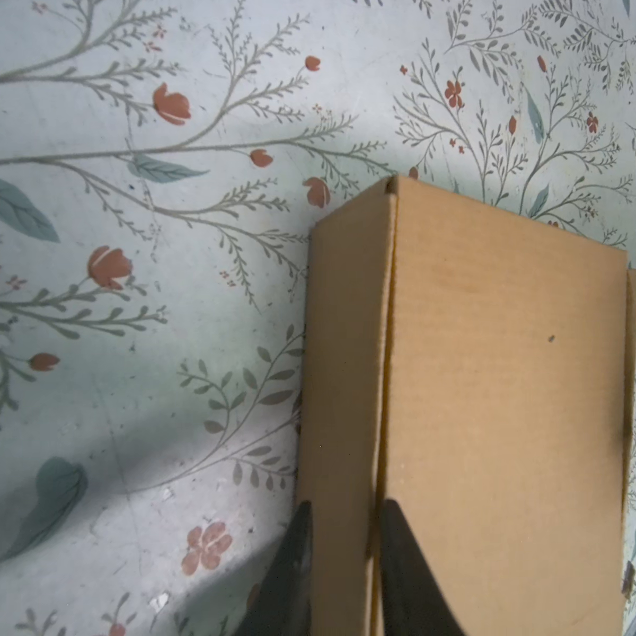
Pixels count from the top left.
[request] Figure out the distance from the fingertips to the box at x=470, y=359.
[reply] 2.3 in
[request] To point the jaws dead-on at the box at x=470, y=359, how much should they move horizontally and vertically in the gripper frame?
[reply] 1.6 in to the right, 1.0 in up
